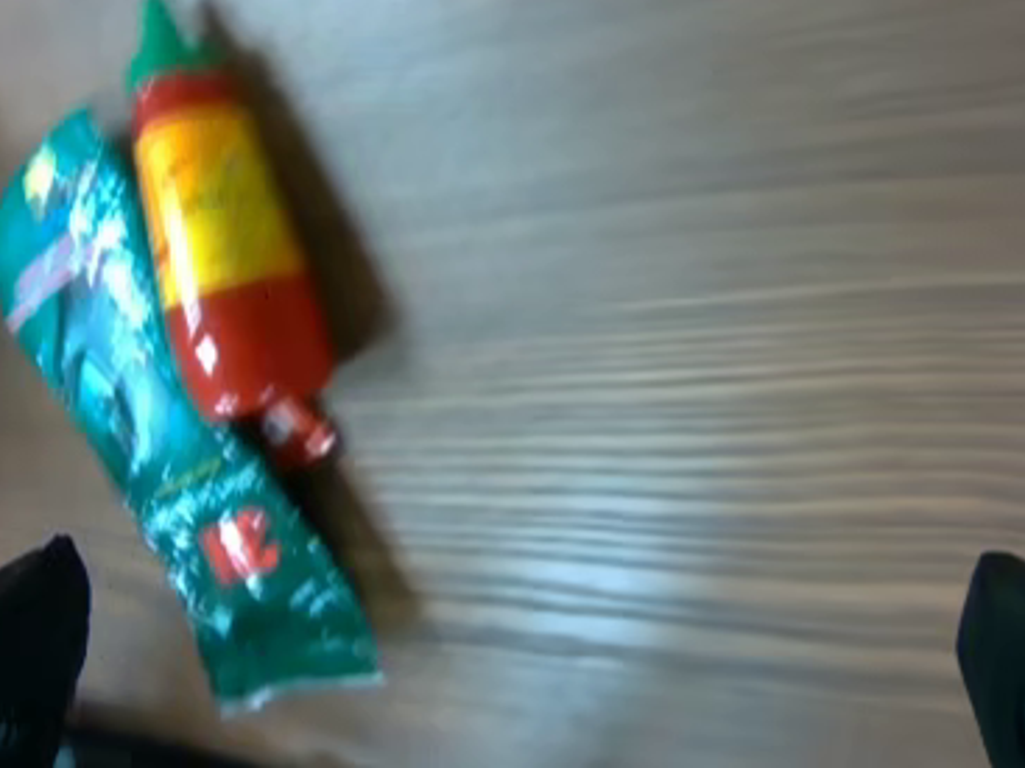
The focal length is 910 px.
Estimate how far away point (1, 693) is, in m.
0.079
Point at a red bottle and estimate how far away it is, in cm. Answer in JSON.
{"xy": [238, 294], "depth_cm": 35.5}
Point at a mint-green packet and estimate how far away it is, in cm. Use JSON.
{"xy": [263, 590], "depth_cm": 43.5}
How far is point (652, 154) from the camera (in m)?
0.317
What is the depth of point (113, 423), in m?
0.453
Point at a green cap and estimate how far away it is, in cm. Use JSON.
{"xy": [171, 54], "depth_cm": 37.3}
